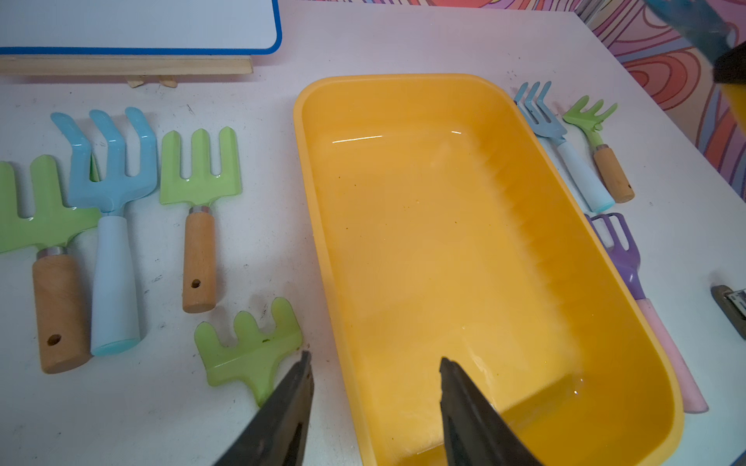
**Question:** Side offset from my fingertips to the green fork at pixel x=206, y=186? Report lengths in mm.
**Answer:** Left by 165 mm.

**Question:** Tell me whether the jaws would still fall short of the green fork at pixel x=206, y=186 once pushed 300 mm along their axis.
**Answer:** No.

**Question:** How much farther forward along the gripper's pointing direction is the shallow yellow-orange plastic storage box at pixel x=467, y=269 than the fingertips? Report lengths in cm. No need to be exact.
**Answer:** 17 cm.

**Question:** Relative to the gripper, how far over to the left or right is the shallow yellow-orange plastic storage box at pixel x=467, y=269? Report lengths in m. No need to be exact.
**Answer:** Right by 0.10 m.

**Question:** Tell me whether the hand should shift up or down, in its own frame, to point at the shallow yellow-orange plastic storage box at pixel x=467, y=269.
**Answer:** Down.

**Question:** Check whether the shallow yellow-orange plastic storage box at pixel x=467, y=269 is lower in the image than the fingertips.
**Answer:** No.

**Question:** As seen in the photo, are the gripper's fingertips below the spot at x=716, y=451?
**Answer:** No.

